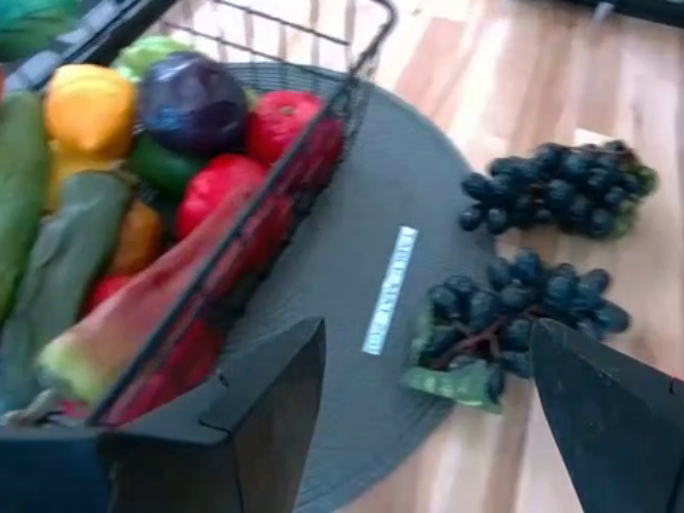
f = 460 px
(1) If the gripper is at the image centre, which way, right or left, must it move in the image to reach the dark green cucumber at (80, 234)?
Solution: left
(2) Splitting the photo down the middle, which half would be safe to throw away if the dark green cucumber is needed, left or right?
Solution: right
